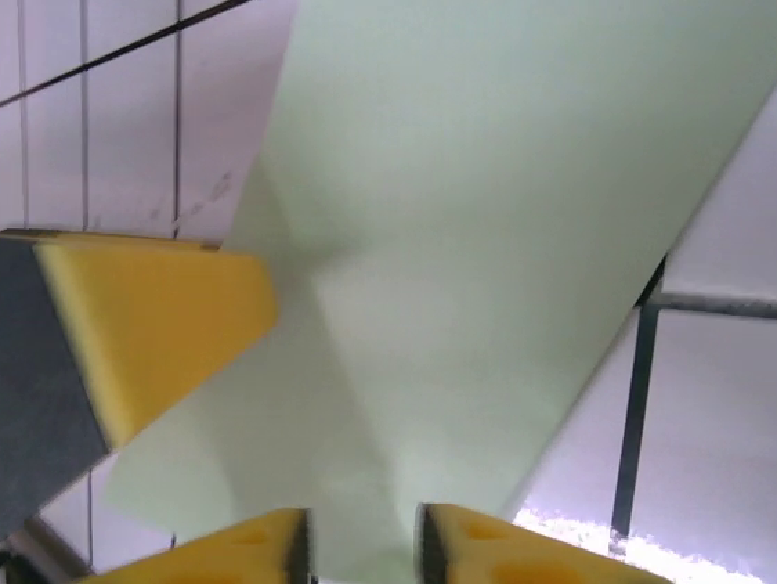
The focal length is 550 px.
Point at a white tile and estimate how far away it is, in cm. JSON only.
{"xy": [132, 87], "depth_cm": 26.8}
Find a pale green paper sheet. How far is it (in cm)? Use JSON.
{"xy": [485, 163], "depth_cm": 14.4}
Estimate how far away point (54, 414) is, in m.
0.088
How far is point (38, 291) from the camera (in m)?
0.084
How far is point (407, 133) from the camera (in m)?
0.160
